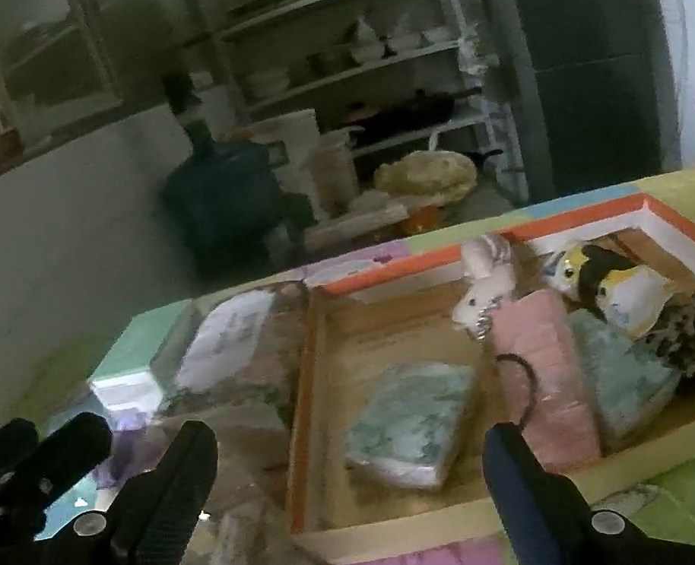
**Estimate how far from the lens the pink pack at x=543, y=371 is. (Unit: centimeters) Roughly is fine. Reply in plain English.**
20 centimetres.

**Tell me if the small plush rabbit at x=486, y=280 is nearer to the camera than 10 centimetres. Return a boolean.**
False

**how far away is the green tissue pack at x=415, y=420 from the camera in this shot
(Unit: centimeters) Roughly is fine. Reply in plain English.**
It's roughly 22 centimetres from the lens.

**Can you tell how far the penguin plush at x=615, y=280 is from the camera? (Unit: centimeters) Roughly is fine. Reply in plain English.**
The depth is 25 centimetres.

